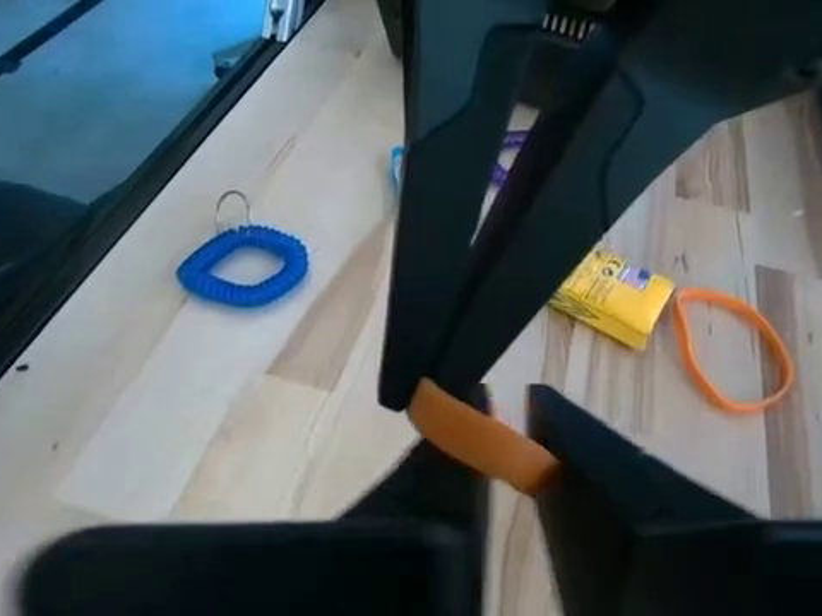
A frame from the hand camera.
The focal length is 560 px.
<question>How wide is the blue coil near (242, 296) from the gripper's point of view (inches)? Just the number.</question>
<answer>2.3</answer>
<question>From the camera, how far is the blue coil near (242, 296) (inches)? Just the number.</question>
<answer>9.8</answer>
